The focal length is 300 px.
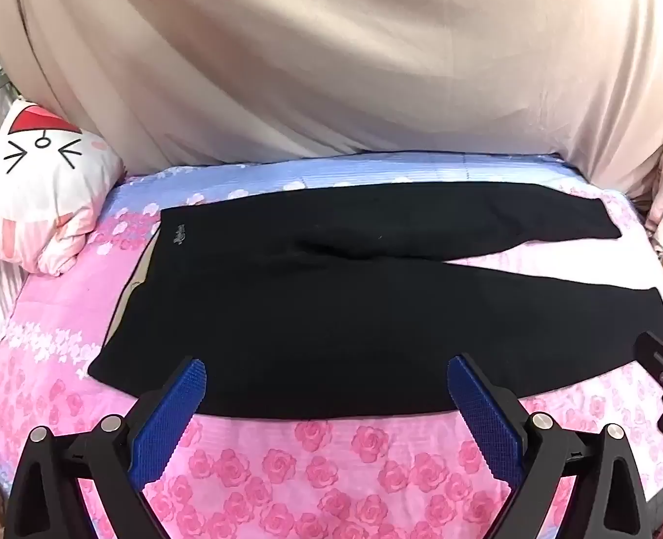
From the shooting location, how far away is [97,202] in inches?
17.36

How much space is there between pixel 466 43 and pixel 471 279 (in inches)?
13.25

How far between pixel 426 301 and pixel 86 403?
432 millimetres

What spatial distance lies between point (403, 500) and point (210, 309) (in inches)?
11.28

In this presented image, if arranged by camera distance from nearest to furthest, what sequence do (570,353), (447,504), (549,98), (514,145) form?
1. (447,504)
2. (570,353)
3. (549,98)
4. (514,145)

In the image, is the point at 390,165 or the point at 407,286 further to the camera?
the point at 390,165

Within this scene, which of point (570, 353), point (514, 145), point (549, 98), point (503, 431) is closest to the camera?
point (503, 431)

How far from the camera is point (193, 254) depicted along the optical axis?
0.386m

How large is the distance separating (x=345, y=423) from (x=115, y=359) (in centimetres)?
27.5

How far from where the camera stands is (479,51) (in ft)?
1.037

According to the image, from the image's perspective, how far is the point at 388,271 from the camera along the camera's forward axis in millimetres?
350

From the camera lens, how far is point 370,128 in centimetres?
48.0

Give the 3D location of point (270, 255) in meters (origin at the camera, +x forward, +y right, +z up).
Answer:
(0.373, -0.077, 0.018)

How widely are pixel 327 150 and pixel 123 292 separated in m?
0.420

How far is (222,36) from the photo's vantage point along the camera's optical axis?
0.988ft

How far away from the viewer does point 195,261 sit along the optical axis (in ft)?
1.237

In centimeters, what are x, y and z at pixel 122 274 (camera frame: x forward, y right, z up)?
(38.3, -32.2, -0.7)

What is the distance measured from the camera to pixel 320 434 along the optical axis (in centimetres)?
24.9

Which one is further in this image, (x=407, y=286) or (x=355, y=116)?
(x=355, y=116)

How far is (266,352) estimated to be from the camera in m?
0.293

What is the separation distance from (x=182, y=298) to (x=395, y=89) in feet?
1.396

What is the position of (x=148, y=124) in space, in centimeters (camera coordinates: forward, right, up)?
(42.9, -33.2, 26.6)

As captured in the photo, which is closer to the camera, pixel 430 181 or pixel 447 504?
pixel 447 504
